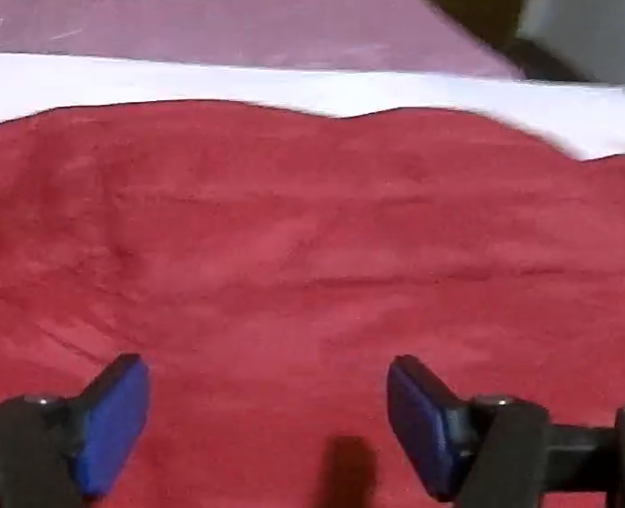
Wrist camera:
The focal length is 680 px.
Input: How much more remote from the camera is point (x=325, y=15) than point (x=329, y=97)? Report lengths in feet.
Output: 3.2
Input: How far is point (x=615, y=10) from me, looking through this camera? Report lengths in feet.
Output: 9.0
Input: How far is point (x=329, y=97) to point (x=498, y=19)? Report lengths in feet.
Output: 10.1
